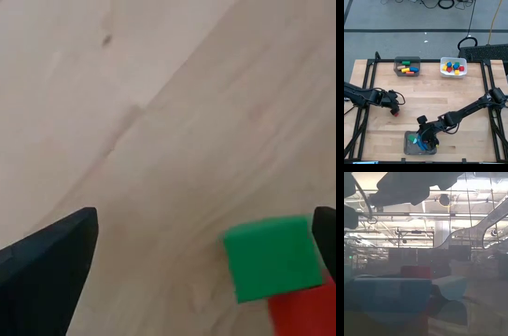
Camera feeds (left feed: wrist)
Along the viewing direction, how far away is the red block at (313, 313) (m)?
0.129 m
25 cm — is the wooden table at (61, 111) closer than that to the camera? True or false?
true
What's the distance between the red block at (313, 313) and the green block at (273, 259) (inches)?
1.3 in
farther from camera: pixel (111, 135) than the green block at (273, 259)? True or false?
true
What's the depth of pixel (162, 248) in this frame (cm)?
15.0 cm
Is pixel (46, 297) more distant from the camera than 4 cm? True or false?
true
